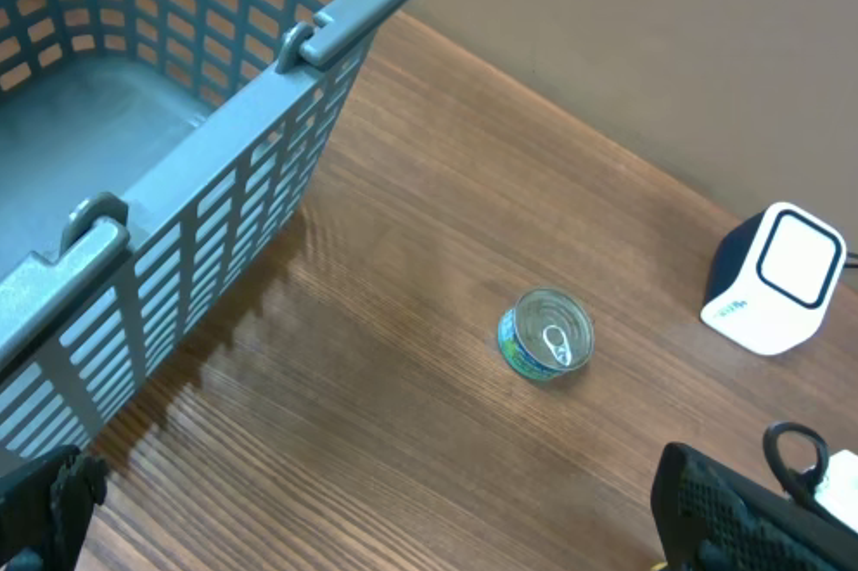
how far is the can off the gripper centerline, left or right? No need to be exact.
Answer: Maybe 0.14 m to the right.
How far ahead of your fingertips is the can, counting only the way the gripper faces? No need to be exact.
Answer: 0.33 m or so.
